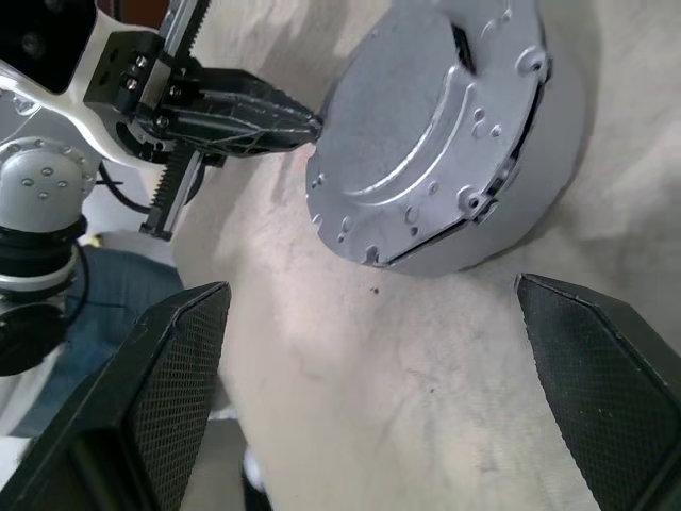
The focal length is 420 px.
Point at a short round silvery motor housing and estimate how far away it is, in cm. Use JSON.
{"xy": [450, 143], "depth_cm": 11.0}
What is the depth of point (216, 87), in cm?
16.2
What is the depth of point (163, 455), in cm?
6.5
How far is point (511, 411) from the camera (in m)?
0.123
